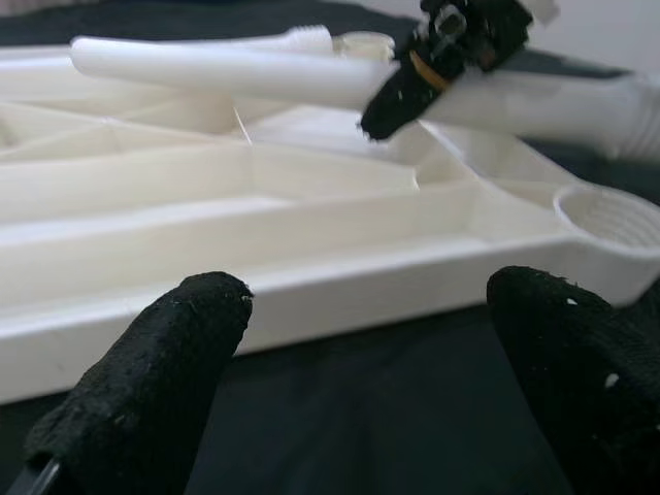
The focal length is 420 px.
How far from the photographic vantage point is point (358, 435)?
0.554 ft

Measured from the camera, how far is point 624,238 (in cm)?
21.6

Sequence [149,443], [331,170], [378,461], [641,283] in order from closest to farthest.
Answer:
[149,443] < [378,461] < [641,283] < [331,170]

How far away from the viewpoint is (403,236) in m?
0.24

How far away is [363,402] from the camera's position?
0.18m

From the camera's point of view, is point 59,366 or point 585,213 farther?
point 585,213

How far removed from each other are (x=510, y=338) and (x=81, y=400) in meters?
0.08

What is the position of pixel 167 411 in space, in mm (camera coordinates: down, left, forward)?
(25, 25, 63)

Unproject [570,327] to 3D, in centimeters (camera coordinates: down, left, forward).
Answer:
(1.4, -4.0, 7.0)

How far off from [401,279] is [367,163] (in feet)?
0.29

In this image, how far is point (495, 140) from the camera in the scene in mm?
291

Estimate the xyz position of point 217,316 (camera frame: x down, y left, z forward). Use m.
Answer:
(0.014, 0.024, 0.084)

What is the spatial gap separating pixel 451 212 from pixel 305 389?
12.6 centimetres

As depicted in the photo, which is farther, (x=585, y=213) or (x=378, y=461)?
(x=585, y=213)

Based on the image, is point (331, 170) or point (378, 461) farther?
point (331, 170)

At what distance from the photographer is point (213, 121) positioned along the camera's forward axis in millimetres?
343

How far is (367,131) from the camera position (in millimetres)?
281

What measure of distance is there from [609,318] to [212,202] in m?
0.25

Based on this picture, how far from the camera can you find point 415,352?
199 millimetres

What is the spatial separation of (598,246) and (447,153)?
0.329ft

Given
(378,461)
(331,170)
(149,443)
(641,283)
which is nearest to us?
(149,443)

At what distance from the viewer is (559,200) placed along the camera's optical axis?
0.22 m

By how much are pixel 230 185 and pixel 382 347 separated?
0.15 meters
